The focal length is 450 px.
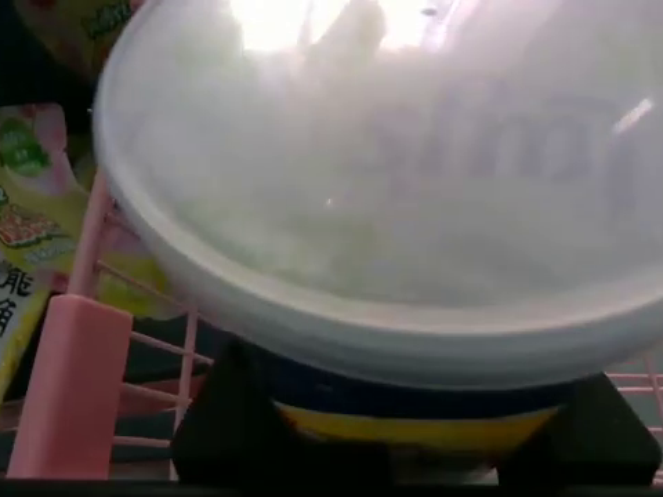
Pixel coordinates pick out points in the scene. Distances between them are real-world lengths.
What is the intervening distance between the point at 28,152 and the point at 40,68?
0.191 m

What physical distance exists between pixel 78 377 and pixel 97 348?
0.45 inches

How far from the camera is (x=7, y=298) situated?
0.444m

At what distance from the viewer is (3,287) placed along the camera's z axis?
1.469ft

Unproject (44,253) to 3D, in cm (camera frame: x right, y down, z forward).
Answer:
(-20.5, 0.4, 33.4)

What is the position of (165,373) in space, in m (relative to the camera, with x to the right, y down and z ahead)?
(-0.138, 0.104, 0.384)

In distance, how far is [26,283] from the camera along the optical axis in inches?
17.39

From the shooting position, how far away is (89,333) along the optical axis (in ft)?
0.521

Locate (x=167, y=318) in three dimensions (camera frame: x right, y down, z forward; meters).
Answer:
(-0.138, 0.060, 0.391)

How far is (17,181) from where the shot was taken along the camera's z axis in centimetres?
27.2

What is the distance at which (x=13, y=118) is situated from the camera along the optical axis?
0.835 ft

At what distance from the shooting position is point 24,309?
429 millimetres

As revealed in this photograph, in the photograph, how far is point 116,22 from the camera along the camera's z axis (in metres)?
0.328

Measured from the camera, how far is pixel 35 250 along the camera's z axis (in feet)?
1.095
